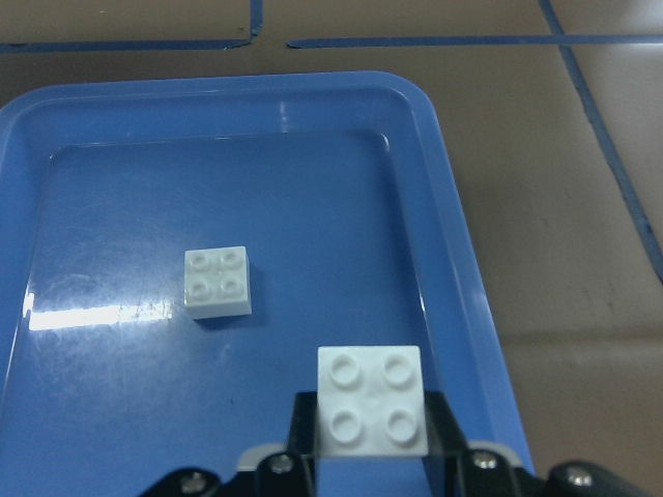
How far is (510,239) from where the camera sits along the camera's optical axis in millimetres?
292

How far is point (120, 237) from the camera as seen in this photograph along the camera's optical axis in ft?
0.920

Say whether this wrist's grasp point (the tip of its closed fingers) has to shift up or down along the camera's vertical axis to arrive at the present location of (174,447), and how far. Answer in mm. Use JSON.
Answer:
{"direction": "down", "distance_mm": 37}

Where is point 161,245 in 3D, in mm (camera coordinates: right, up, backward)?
(-100, 2, -279)

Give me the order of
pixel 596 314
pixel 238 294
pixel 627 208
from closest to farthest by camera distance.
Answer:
pixel 238 294 → pixel 596 314 → pixel 627 208

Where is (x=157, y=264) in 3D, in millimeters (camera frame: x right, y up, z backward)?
(-100, -9, -273)

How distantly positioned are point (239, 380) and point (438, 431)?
0.137 metres

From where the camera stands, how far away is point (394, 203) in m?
0.297

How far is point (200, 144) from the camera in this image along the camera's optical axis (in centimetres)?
31.4

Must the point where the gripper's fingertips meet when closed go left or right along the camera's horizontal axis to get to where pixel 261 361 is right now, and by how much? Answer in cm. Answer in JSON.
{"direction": "left", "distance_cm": 4.9}

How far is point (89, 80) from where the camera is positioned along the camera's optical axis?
339mm

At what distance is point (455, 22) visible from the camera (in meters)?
0.384

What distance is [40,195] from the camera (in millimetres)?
291

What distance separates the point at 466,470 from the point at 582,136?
29.5 centimetres

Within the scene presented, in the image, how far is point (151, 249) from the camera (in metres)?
0.278

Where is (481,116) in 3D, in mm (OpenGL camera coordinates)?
(103, 93, -338)

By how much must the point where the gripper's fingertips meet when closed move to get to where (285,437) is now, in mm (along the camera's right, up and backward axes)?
(-35, -34, -73)

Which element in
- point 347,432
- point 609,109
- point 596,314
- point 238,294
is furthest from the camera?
point 609,109

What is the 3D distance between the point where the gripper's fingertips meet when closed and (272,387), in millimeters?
94

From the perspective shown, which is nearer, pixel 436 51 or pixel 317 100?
pixel 317 100

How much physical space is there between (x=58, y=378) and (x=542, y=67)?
14.89 inches

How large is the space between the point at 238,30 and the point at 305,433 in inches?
12.95

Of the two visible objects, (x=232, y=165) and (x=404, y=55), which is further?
(x=404, y=55)

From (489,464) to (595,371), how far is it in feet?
0.589

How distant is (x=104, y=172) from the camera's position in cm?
30.1

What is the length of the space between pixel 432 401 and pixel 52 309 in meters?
0.213

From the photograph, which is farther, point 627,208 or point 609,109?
point 609,109
